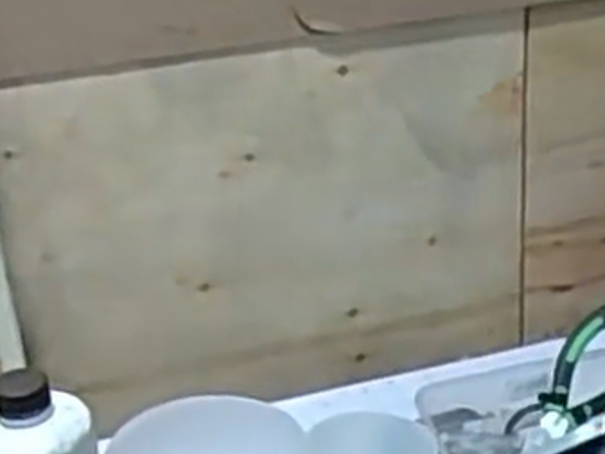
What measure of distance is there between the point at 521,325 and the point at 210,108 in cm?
36.8

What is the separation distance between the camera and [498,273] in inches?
43.69

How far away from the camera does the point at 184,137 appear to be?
0.975m

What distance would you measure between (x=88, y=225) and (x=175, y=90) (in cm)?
12.7

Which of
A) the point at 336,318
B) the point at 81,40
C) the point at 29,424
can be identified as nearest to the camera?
the point at 29,424

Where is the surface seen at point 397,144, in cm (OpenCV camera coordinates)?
(7.9, -6.8, 103.0)

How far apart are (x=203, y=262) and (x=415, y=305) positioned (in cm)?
20.1

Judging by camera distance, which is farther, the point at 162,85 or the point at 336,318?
the point at 336,318

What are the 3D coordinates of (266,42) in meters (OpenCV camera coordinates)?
(-0.028, -0.142, 0.959)

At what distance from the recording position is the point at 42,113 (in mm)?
921

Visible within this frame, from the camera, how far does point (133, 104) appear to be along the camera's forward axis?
3.101ft

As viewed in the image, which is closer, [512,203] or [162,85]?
[162,85]

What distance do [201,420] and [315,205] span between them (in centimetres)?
32.6

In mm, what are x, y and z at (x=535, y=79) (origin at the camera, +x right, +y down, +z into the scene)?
(196, -124, 1044)

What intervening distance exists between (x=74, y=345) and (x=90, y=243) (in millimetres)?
88

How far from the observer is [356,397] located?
3.050 ft

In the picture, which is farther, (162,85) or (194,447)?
(162,85)

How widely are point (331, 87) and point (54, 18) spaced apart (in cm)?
22.2

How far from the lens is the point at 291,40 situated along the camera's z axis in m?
0.965

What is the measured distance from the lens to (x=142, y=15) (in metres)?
0.926

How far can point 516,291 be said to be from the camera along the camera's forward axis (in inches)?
44.19

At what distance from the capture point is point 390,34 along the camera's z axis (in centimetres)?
99.0

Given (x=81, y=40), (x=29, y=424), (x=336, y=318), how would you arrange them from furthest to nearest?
(x=336, y=318) → (x=81, y=40) → (x=29, y=424)
